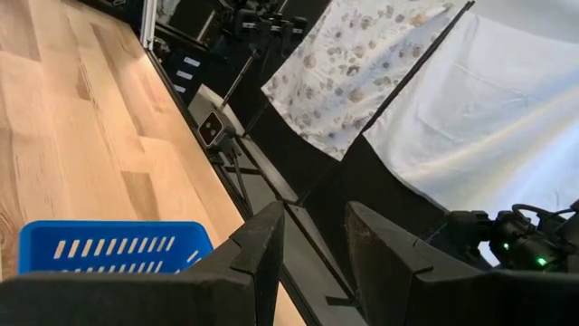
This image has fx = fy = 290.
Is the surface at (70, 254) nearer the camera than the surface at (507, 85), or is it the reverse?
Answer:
the surface at (70, 254)
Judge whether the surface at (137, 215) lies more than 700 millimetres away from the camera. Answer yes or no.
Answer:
no
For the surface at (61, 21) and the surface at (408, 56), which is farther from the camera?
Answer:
the surface at (408, 56)
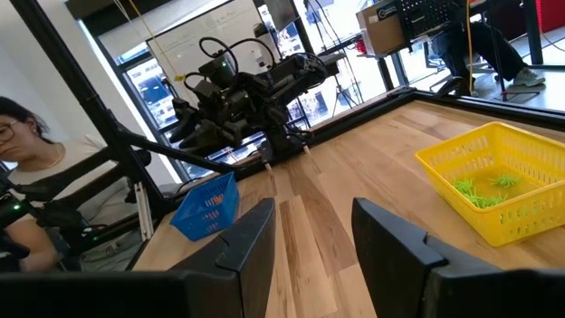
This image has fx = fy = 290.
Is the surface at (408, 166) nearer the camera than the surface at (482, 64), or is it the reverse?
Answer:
the surface at (408, 166)
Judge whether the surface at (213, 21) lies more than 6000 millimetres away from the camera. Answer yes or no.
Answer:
no
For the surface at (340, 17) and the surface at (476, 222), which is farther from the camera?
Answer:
the surface at (340, 17)
